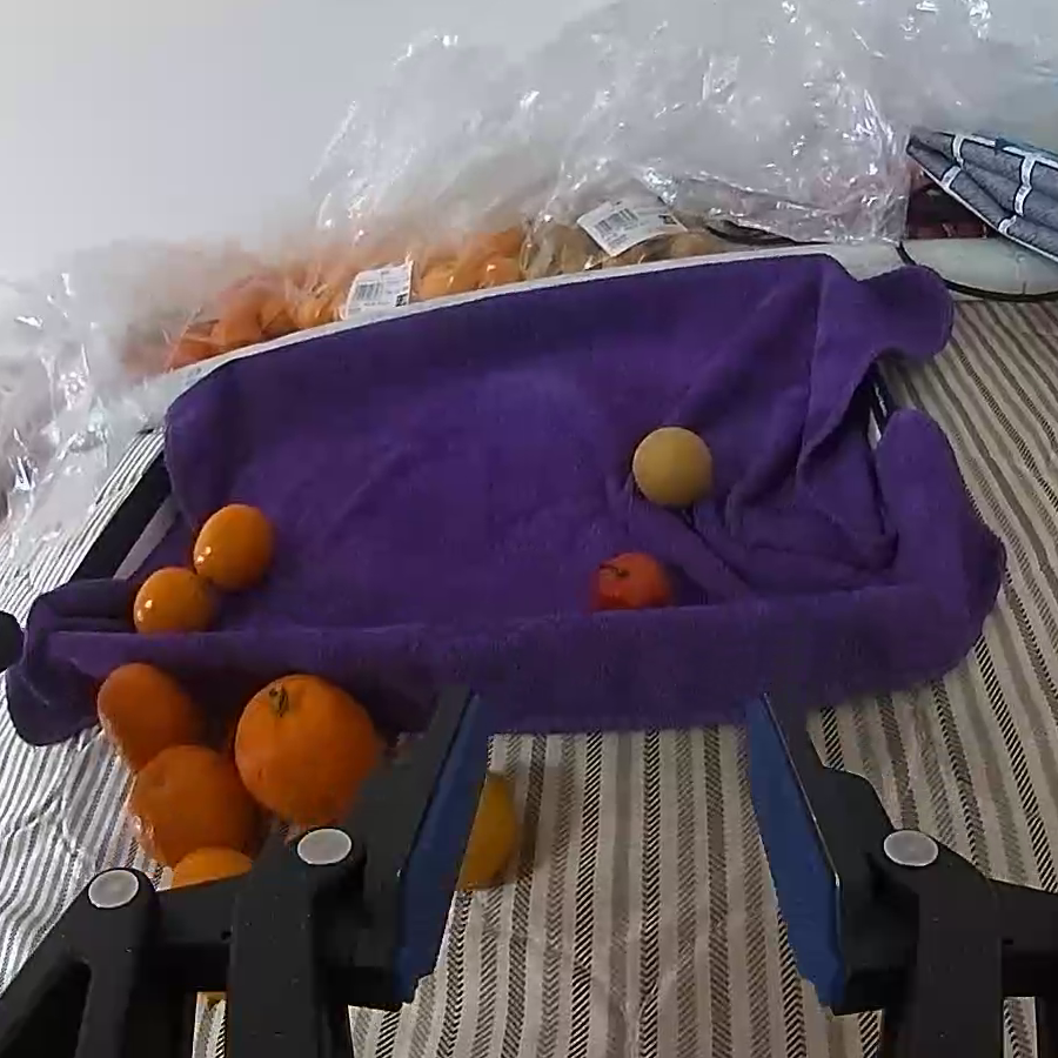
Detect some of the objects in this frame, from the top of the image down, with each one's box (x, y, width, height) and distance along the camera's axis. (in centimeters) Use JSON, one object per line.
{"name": "purple towel", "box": [8, 256, 995, 487], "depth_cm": 24.1}
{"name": "orange fruit", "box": [415, 256, 42, 45], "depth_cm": 39.3}
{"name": "orange fruit", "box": [212, 290, 54, 61], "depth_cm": 44.5}
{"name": "orange fruit", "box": [259, 292, 37, 47], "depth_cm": 45.5}
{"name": "brown round fruit", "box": [631, 427, 81, 82], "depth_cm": 23.4}
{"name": "orange fruit", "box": [193, 503, 81, 88], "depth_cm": 25.2}
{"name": "red fruit", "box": [592, 553, 82, 57], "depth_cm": 20.2}
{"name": "orange fruit", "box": [133, 568, 82, 66], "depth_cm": 23.2}
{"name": "orange fruit", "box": [96, 662, 110, 109], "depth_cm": 18.8}
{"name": "orange fruit", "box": [235, 675, 147, 154], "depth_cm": 16.9}
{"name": "orange fruit", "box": [128, 744, 132, 121], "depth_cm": 17.0}
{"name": "orange fruit", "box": [457, 774, 61, 116], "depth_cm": 15.9}
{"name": "orange fruit", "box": [169, 846, 84, 43], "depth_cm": 15.1}

